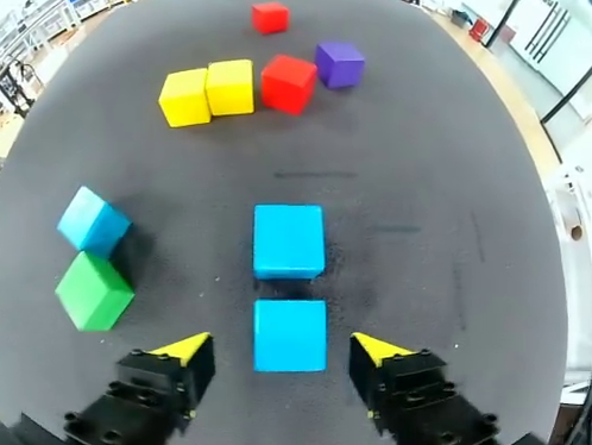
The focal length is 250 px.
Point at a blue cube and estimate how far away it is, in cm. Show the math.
Pixel: (289, 336)
Edge pixels: (253, 335), (327, 335)
Span in pixels = 327 − 253 = 74 px
Physical span ≈ 3.0 cm
Depth = focal length × physical span ÷ span in pixels = 250 × 3.0 ÷ 74 = 10.1 cm
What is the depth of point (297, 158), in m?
0.155
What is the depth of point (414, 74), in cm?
20.0
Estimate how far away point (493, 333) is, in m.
0.134
